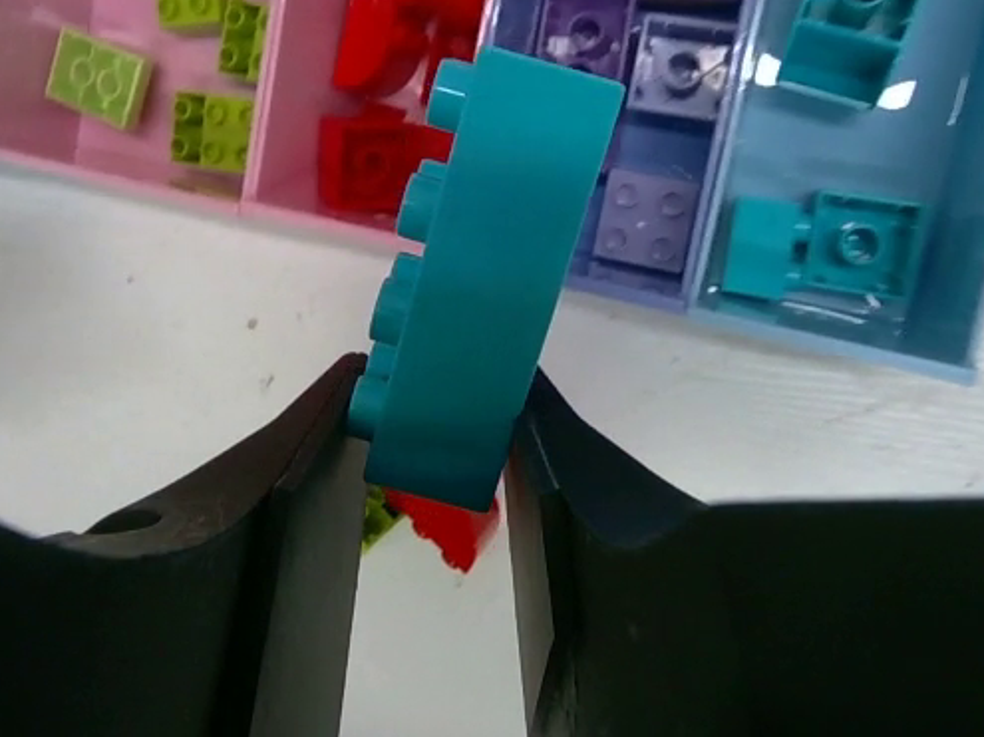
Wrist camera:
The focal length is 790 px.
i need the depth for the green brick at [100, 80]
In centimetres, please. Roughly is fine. The green brick at [100, 80] sits about 34 cm away.
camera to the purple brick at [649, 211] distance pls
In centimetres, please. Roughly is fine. Roughly 27 cm.
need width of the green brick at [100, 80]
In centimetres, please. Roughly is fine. I'd say 3 cm.
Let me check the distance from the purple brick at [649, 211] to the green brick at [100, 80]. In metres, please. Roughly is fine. Straight line: 0.24 m.
